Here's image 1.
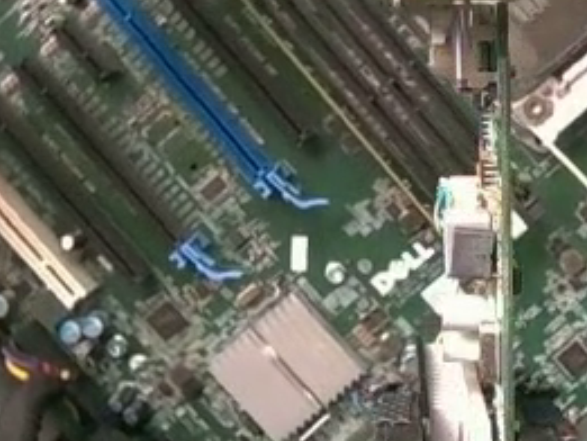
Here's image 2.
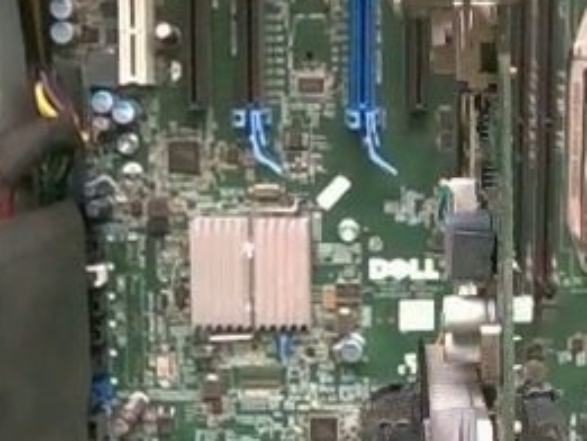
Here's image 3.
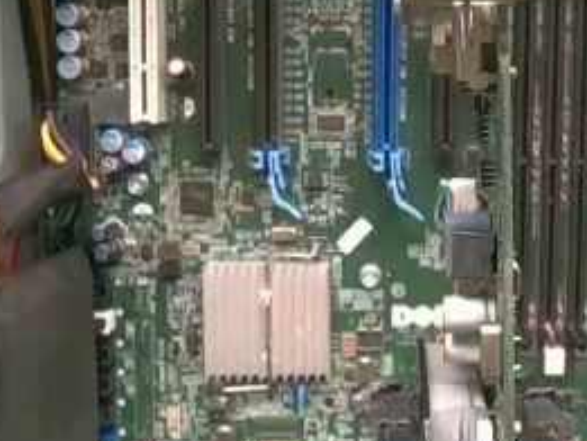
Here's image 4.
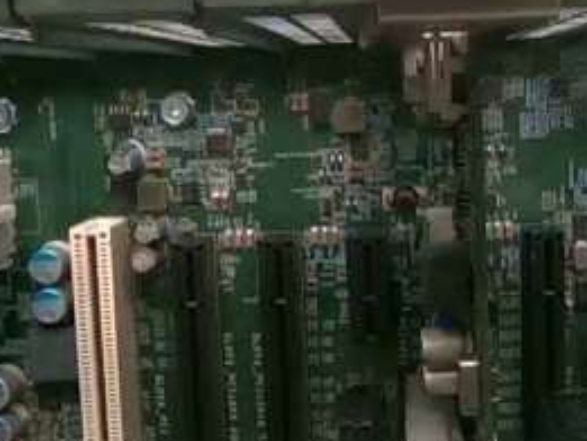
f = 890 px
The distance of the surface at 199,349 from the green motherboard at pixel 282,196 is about 4.1 centimetres.
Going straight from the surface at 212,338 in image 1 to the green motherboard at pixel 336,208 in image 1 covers 6.9 centimetres.
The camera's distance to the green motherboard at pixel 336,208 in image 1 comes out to 33.8 centimetres.
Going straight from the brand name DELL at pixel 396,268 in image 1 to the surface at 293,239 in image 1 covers 4.1 centimetres.
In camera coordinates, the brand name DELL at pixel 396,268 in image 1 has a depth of 33.9 centimetres.
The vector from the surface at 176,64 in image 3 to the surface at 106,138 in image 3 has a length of 3.6 centimetres.
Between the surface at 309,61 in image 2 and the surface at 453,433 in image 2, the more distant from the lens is the surface at 309,61 in image 2.
